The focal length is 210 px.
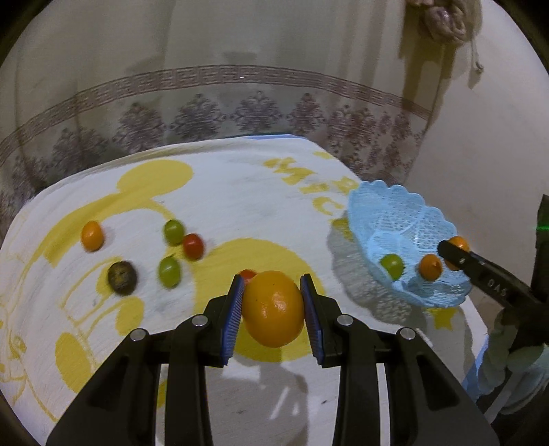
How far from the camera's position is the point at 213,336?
7.1 cm

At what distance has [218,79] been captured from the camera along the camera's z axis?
0.398m

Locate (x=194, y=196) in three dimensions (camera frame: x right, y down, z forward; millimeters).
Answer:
(-122, -47, 312)

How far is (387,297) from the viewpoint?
21.1 centimetres

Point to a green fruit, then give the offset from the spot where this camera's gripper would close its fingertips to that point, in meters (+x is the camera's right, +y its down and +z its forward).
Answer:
(392, 265), offset (0.141, 0.011, 0.085)

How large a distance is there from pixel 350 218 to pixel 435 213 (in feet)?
0.637

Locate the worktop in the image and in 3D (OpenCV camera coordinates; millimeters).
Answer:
[240,192], at (-49, -52, 326)

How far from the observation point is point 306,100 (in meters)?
0.533

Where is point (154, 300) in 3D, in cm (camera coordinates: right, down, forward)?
(-12.5, 8.0, 19.1)

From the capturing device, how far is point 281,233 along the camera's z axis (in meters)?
0.277

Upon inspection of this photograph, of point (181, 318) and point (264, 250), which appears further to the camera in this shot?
point (264, 250)

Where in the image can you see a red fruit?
(248, 273)

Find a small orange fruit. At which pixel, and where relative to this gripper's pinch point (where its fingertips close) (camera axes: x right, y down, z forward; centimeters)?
(431, 267), offset (21.2, 2.0, 8.7)

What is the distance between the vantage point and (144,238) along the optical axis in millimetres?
243

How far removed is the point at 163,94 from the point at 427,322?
24.87 inches

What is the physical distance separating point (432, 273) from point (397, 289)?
0.108m

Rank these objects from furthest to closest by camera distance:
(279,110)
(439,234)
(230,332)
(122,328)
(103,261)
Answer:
(279,110), (439,234), (103,261), (122,328), (230,332)

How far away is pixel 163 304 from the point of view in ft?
0.622

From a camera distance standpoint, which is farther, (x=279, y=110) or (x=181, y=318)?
(x=279, y=110)

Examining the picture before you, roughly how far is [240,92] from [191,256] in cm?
43.3

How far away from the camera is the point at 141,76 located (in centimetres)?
30.7

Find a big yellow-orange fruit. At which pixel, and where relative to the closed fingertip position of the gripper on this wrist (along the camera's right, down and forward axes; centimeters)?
(273,309), offset (0.1, 0.7, -3.0)
